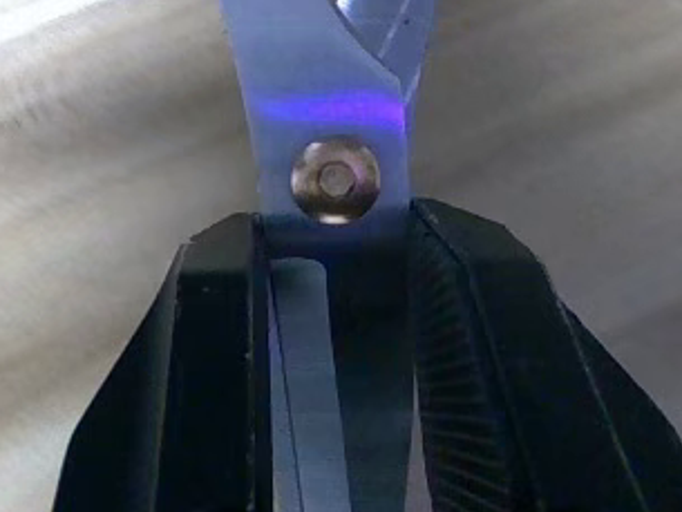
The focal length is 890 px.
- With the point at (291, 48) as zero, what's the depth of the point at (211, 188)?
[A] 104 millimeters
[B] 48 millimeters
[C] 477 millimeters
[D] 222 millimeters
- B
- Give the depth of the point at (133, 59) relative to the camera.
[A] 144 millimeters
[B] 723 millimeters
[C] 246 millimeters
[D] 422 millimeters
- A
- I want to know how far the point at (211, 188) is from the point at (555, 222).
[A] 13 millimeters
[B] 21 millimeters
[C] 55 millimeters
[D] 34 millimeters
- C
